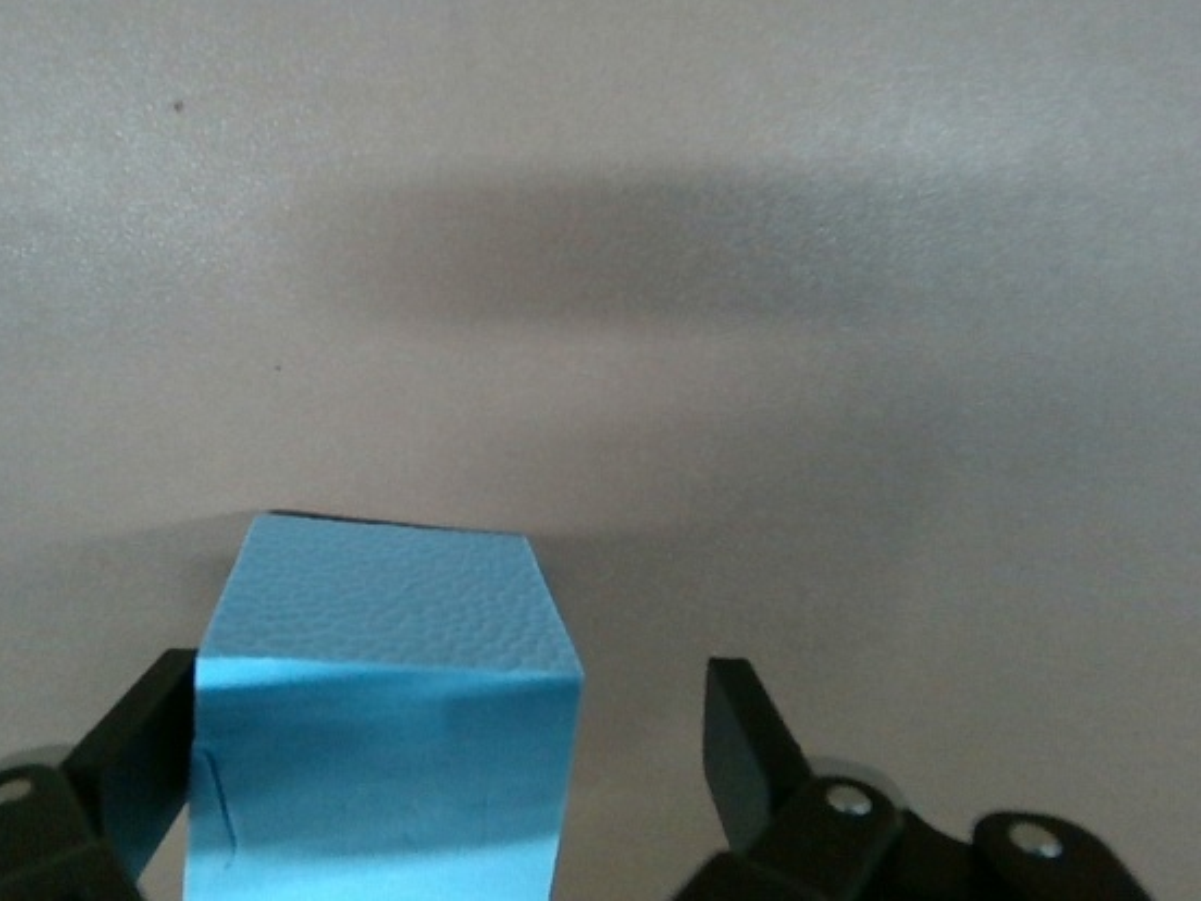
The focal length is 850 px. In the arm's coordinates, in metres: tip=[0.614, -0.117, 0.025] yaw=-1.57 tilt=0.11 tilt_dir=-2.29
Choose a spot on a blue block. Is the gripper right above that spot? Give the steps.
Blue block: pixel (386, 706)
Where the gripper would land: (458, 706)
Gap right in the picture ≈ -0.011 m
Gap up in the picture ≈ 0.019 m
Picture right, in the arm's axes = (cos(yaw), sin(yaw)) = (cos(-1.57), sin(-1.57)) = (0.001, -1.000)
Picture up, in the arm's axes = (-sin(yaw), cos(yaw)) = (1.000, 0.001)
Move = gap right × picture right + gap up × picture up = -0.011 × (0.001, -1.000) + 0.019 × (1.000, 0.001) = (0.019, 0.011) m
Target = tip + move = (0.614, -0.117) + (0.019, 0.011) = (0.633, -0.106) m
Distance to move = √(0.019² + 0.011²) = 0.022 m
Lined up (within 0.02 m)? 0.022 ≥ 0.02, so no
